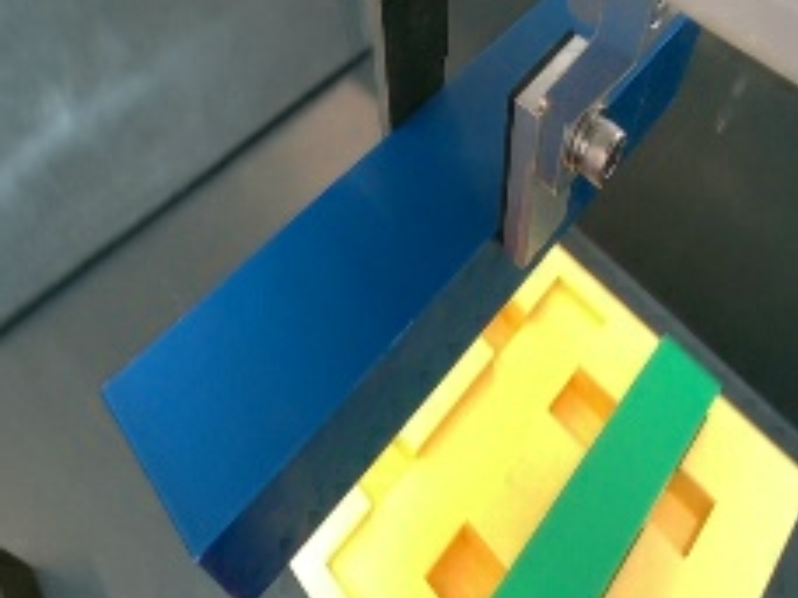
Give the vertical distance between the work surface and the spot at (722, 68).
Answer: approx. 0.141 m
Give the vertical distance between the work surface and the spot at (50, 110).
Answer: approx. 0.066 m
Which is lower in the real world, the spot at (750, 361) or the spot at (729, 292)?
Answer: the spot at (750, 361)
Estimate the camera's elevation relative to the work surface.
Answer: approx. 0.353 m
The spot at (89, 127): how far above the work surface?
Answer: approx. 0.052 m
